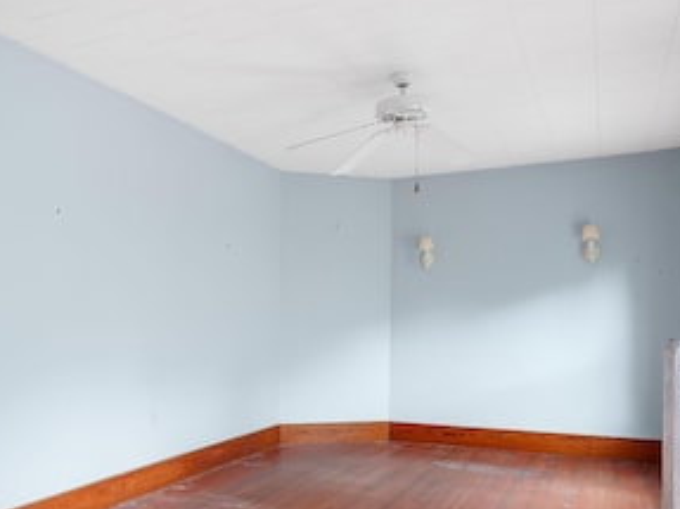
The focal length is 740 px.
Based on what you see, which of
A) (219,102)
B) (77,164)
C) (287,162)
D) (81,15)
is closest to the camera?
(81,15)

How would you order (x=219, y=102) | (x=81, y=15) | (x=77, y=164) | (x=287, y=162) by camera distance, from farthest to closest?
(x=287, y=162)
(x=219, y=102)
(x=77, y=164)
(x=81, y=15)

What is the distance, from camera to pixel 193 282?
18.0 ft

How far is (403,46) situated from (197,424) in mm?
3109

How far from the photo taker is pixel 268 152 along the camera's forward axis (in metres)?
6.38

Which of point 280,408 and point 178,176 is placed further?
point 280,408

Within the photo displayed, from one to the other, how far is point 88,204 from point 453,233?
4008 mm

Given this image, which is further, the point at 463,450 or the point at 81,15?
the point at 463,450

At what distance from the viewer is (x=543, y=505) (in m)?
4.98

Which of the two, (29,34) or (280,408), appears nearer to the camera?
(29,34)

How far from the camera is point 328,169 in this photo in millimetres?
7041

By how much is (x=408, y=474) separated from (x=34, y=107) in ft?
12.4

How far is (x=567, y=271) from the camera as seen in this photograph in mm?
7043

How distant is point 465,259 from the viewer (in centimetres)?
732

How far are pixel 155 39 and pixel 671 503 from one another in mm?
3511

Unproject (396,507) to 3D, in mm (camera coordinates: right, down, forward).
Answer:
(343, 1613, 4704)

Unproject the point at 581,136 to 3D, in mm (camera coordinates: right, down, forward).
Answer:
(1802, -890, 6236)

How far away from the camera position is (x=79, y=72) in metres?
4.20

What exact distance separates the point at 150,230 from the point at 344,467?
2.48 metres

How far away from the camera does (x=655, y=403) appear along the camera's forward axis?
673 centimetres

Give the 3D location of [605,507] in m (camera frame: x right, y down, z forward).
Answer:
(1.66, 1.64, 5.01)

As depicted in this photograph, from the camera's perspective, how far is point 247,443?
6.24 metres

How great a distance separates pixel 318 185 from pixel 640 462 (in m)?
3.68
